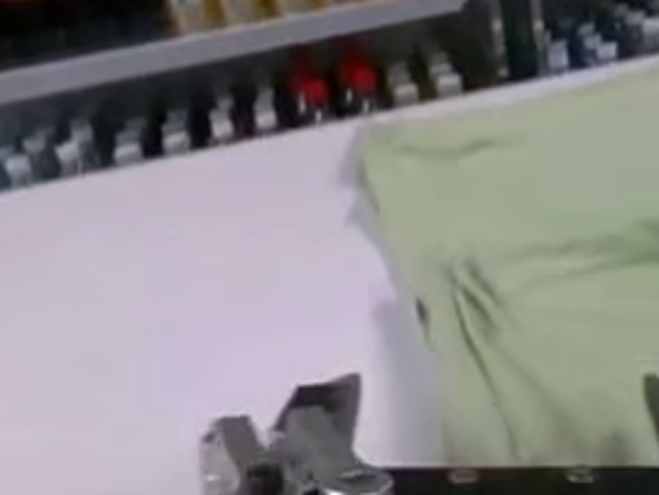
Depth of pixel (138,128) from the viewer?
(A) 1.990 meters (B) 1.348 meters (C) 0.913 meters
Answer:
(B)
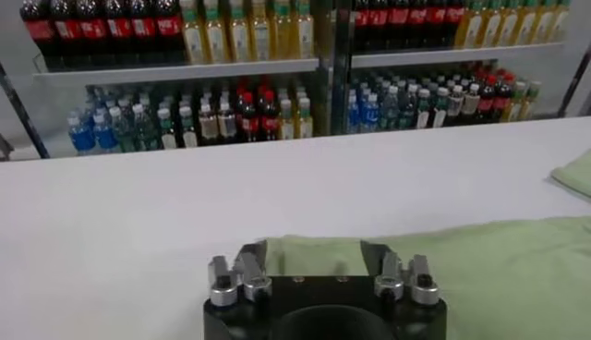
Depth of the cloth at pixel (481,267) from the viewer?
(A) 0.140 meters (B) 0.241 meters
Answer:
(B)
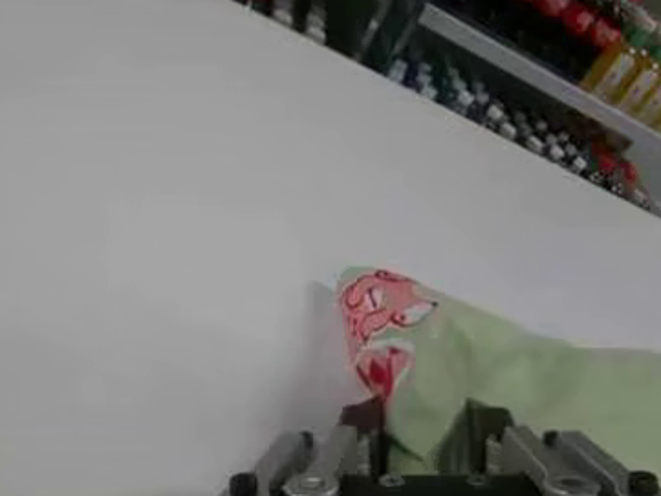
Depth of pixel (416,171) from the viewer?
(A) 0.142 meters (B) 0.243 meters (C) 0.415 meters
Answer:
(C)
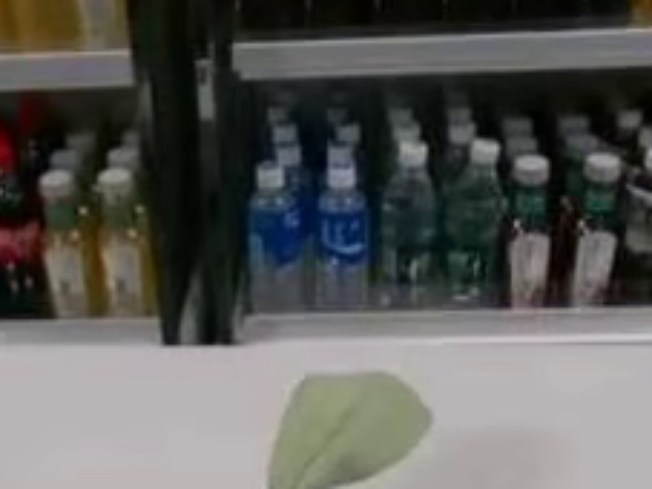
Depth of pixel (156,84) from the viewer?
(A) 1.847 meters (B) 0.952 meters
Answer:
(B)
